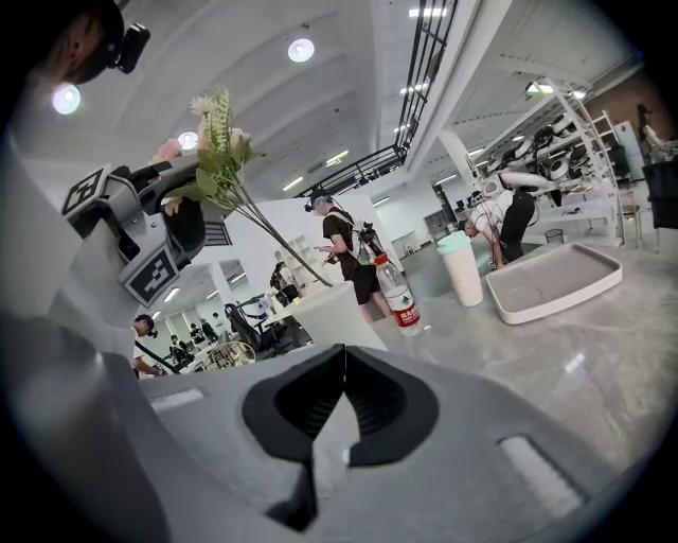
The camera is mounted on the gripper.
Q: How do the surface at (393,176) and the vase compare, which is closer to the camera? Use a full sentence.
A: Between the surface at (393,176) and the vase, the one closer to the camera is the vase.
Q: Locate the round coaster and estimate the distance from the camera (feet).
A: This image doesn't seem to have a round coaster in it.
